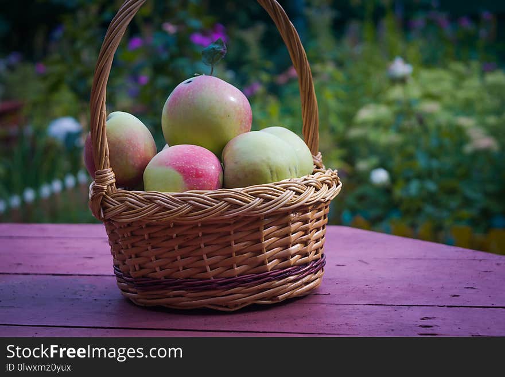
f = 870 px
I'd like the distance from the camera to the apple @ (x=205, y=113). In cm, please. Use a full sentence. From where the picture was taken, the apple @ (x=205, y=113) is about 81.6 cm away.
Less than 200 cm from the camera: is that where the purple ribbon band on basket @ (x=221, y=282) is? yep
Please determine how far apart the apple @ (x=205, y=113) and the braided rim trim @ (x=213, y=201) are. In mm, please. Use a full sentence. The segment joining the apple @ (x=205, y=113) and the braided rim trim @ (x=213, y=201) has a length of 112 mm.
